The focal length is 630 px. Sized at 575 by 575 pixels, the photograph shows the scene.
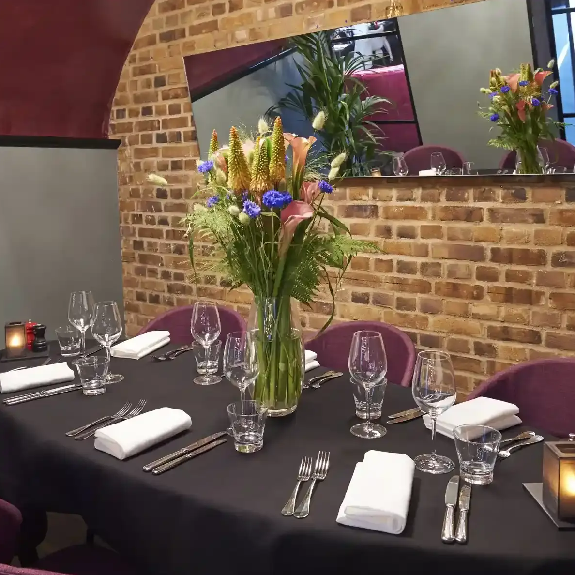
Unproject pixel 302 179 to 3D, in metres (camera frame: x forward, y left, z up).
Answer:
(1.50, -0.04, 0.26)

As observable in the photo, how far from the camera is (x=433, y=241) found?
263cm

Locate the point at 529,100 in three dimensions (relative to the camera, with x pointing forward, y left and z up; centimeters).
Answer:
(232, -89, 69)

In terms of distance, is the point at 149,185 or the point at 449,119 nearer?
the point at 449,119

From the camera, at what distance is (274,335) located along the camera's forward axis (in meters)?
1.52

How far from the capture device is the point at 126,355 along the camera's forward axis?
2.07 meters

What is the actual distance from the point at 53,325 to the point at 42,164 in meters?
0.90

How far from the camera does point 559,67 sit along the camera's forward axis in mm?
2232

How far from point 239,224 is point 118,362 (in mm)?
807

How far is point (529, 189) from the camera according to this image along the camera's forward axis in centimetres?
236

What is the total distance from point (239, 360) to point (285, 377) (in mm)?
124

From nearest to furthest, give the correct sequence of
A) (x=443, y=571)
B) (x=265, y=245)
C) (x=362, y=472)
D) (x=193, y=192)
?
(x=443, y=571) < (x=362, y=472) < (x=265, y=245) < (x=193, y=192)

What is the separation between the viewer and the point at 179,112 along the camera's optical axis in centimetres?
344

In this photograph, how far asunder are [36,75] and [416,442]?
2868 mm

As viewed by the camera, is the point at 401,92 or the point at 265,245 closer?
the point at 265,245

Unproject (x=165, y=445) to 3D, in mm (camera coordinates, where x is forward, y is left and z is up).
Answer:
(1401, 272, -353)

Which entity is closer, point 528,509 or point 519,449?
point 528,509

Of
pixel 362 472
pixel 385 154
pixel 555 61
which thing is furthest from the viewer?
pixel 385 154

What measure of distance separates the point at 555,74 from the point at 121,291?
2729mm

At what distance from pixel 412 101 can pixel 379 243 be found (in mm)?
616

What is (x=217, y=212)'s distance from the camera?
1.50 m

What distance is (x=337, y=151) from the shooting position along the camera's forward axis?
2788 mm

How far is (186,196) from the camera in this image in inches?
137
